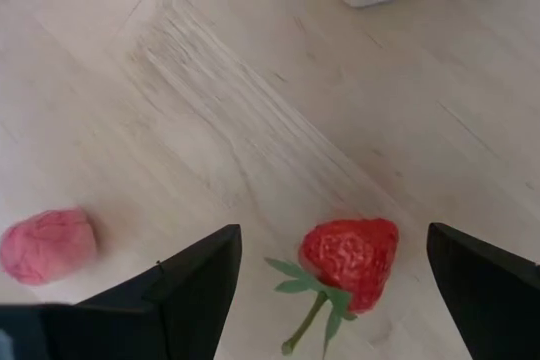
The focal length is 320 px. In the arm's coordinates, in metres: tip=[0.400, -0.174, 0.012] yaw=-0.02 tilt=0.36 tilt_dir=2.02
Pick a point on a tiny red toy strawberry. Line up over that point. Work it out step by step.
Tiny red toy strawberry: pixel (351, 257)
Spot straight below the gripper: (333, 237)
Offset right in the picture: about 0.006 m
Offset up in the picture: about -0.004 m
Picture right, in the arm's axes = (cos(yaw), sin(yaw)) = (cos(-0.02), sin(-0.02)) = (1.000, -0.020)
Picture up, in the arm's axes = (-sin(yaw), cos(yaw)) = (0.020, 1.000)
Move = offset right * picture right + offset up * picture up = 0.006 * (1.000, -0.020) + (-0.004) * (0.020, 1.000) = (0.006, -0.004) m
New position = tip + move = (0.400, -0.174) + (0.006, -0.004) = (0.406, -0.178) m
Length of the move = sqrt(0.006^2 + (-0.004)^2) = 0.007 m
Lined up before the move (within 0.02 m)? 0.007 < 0.02, so yes
